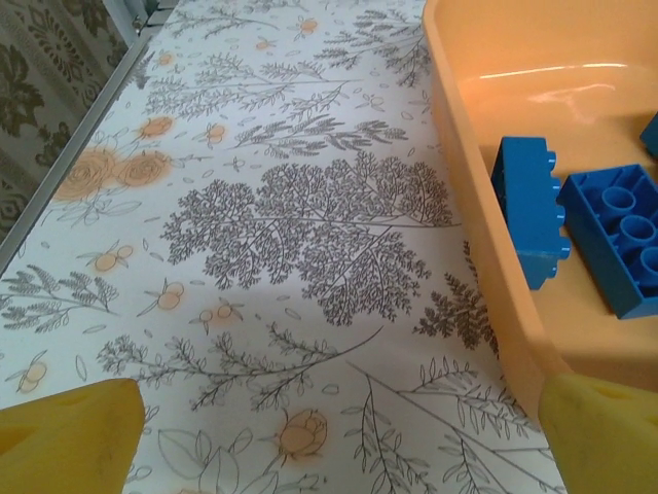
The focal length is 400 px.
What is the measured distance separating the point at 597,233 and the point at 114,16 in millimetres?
464

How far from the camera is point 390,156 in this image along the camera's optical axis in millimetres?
234

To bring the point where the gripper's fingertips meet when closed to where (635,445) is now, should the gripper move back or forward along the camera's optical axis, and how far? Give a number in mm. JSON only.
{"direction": "back", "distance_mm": 29}

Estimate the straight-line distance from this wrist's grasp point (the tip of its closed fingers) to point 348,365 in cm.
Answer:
7.9

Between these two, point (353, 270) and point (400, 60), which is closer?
point (353, 270)

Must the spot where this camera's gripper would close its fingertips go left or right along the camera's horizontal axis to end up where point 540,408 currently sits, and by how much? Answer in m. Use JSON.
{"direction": "right", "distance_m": 0.048}

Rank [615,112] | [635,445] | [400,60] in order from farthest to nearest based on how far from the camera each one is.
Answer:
[400,60], [615,112], [635,445]

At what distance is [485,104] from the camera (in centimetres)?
24.3

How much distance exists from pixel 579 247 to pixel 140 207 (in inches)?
9.17

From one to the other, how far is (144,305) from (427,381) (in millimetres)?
139

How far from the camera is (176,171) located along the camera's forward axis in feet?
0.809

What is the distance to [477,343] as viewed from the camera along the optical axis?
171 millimetres

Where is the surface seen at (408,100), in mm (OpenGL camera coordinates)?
(50, 96, -260)

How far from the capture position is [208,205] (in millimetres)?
229

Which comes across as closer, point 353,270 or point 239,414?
point 239,414

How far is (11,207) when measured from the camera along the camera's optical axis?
0.996 feet

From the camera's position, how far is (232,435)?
161 millimetres

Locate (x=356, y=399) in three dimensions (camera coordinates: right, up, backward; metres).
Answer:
(0.010, -0.062, -0.163)

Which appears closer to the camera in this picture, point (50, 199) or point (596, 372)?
point (596, 372)

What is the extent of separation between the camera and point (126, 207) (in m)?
0.235

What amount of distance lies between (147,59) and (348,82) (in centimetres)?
17.1

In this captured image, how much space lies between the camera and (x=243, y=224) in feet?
0.716

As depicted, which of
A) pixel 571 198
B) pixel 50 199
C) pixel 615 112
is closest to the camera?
pixel 571 198

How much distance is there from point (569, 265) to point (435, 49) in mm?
113

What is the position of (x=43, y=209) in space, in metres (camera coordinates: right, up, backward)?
(-0.182, 0.024, -0.250)

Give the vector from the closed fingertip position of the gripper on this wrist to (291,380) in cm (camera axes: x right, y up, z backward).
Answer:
(-1.9, -2.2, -7.7)

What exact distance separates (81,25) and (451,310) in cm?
41.3
